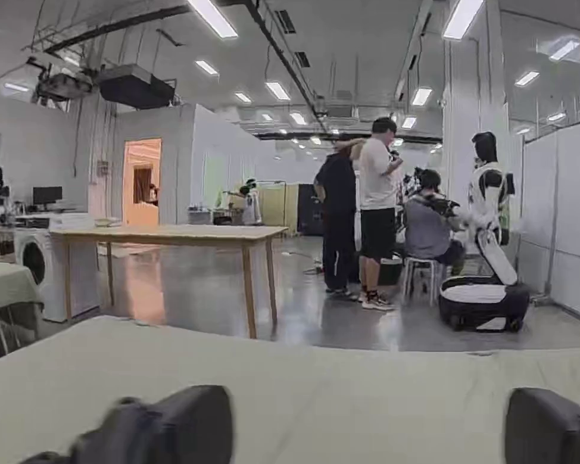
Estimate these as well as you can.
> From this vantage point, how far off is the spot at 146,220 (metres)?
~7.833 metres.
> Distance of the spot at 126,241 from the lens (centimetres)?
~213.8 centimetres.
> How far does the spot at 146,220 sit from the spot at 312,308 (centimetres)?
~608.8 centimetres.
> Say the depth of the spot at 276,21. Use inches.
~261.1 inches.
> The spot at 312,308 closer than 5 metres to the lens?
Yep.
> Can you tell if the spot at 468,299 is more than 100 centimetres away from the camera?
Yep.
